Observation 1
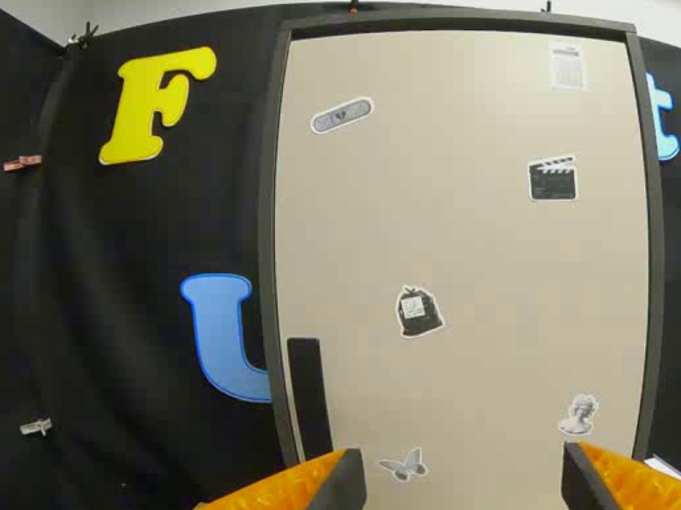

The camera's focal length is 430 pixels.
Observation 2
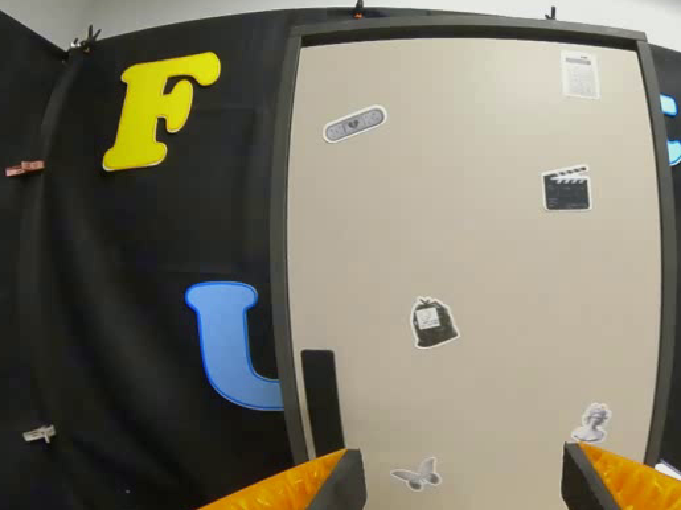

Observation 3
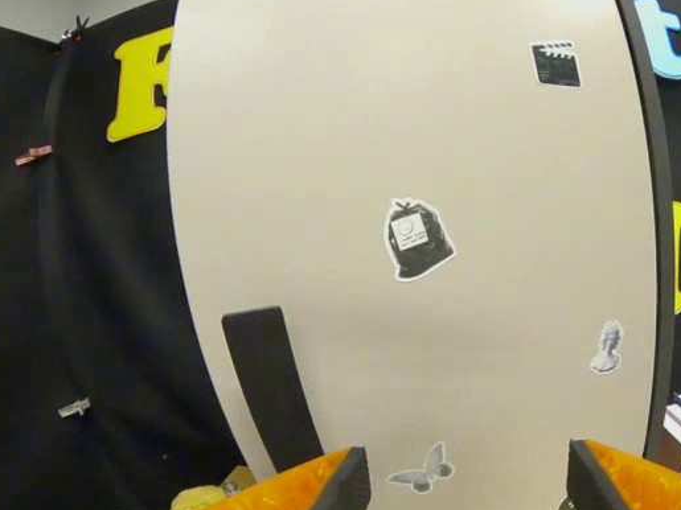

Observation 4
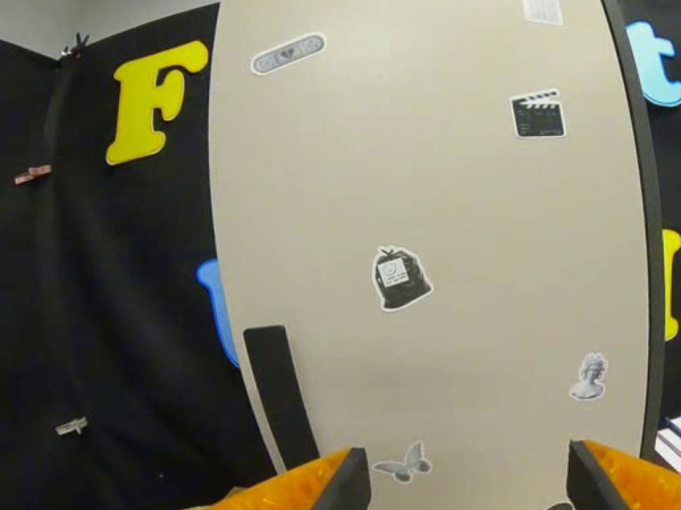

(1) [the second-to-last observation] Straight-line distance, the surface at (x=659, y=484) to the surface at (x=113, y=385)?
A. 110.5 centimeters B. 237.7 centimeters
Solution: A.
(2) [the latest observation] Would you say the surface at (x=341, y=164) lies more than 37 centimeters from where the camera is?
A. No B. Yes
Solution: A.
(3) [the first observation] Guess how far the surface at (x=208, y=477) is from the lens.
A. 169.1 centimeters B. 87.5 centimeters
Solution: B.
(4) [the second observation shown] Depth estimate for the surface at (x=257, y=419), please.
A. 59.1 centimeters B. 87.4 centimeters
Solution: B.
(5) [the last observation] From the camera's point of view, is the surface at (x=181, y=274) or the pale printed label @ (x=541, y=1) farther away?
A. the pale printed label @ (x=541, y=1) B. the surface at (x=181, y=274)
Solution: B.
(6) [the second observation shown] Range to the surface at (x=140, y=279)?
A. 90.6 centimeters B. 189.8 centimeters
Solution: A.
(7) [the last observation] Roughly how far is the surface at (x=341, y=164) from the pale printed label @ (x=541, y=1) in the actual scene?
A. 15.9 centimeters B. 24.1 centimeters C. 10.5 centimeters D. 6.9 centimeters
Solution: B.
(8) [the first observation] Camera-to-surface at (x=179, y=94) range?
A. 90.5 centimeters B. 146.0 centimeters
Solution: A.
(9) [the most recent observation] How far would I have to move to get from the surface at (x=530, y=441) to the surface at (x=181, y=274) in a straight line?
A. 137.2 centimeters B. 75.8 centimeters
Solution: B.
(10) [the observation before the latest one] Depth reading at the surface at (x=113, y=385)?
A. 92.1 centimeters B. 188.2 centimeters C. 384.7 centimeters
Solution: A.
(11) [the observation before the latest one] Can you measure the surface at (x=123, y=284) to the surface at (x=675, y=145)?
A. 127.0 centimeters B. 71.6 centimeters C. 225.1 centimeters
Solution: A.
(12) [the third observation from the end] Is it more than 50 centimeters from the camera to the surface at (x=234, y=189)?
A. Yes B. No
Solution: A.
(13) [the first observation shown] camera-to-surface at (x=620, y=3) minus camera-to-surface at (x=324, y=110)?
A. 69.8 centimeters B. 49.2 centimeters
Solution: B.
